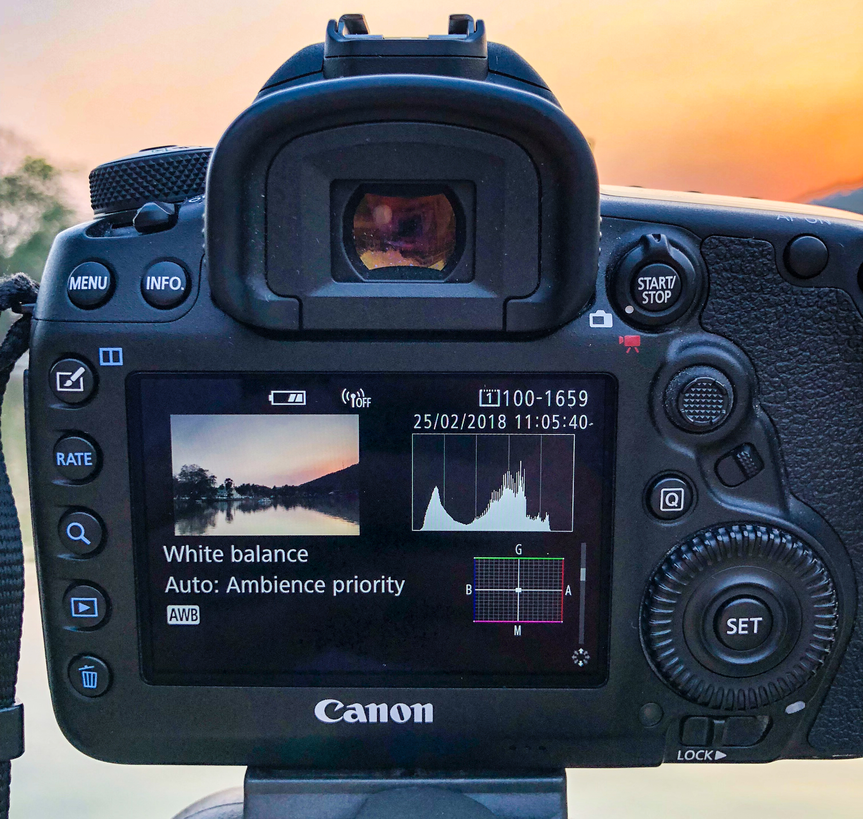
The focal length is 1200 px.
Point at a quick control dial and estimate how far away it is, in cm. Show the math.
Pixel: (740, 617)
Edge pixels: (648, 653), (831, 579)
Size in pixels = sqrt((831 - 648)^2 + (653 - 579)^2) = 197 px
Real size ≈ 3.0 cm
Depth = focal length * real size / size in pixels = 1200 * 3.0 / 197 = 18.3 cm
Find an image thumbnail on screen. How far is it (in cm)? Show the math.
Pixel: (266, 474)
Edge pixels: (172, 472), (357, 475)
Size in pixels = sqrt((357 - 172)^2 + (475 - 472)^2) = 185 px
Real size ≈ 2.7 cm
Depth = focal length * real size / size in pixels = 1200 * 2.7 / 185 = 17.5 cm
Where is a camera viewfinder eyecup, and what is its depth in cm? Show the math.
Pixel: (395, 151)
Edge pixels: (209, 192), (595, 192)
Size in pixels = 595 - 209 = 386 px
Real size ≈ 5.5 cm
Depth = focal length * real size / size in pixels = 1200 * 5.5 / 386 = 17.1 cm
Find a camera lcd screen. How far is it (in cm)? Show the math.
Pixel: (373, 529)
Edge pixels: (135, 525), (607, 533)
Size in pixels = sqrt((607 - 135)^2 + (533 - 525)^2) = 472 px
Real size ≈ 7.1 cm
Depth = focal length * real size / size in pixels = 1200 * 7.1 / 472 = 18.1 cm
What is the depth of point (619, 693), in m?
0.18
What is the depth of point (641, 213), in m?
0.18
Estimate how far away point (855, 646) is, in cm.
18.5
